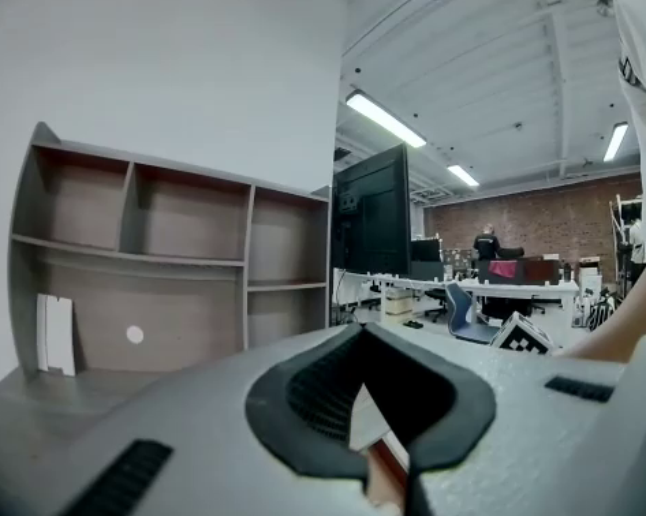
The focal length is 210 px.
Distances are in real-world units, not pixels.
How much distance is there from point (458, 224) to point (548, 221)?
211.2 cm

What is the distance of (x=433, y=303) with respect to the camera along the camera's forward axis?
399.0 centimetres

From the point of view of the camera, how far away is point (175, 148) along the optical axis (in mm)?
515

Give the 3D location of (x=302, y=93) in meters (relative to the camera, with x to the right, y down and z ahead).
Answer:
(-0.114, -0.701, 0.723)

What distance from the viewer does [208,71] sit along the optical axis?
512 millimetres

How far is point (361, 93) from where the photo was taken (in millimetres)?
1422

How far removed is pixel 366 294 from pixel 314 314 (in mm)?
3924

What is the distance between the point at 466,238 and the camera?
4.26 m

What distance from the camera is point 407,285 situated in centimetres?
271.5

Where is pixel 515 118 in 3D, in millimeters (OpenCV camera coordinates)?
(2531, -1790, 1592)

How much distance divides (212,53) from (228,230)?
66.3 centimetres

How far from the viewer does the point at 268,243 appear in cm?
70.7

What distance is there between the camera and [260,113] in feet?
2.10

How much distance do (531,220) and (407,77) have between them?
13.421 ft

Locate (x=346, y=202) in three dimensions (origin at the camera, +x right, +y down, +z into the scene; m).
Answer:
(0.138, -0.337, 1.217)

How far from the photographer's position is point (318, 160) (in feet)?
2.62

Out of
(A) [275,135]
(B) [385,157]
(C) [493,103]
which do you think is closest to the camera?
(A) [275,135]

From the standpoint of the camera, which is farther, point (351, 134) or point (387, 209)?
point (351, 134)

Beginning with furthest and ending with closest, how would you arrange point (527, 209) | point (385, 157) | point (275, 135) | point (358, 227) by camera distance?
1. point (527, 209)
2. point (358, 227)
3. point (385, 157)
4. point (275, 135)

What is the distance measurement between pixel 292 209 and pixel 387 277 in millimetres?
2600

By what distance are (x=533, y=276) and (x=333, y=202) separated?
1980mm

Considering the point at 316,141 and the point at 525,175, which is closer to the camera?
the point at 316,141

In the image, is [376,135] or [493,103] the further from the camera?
[376,135]
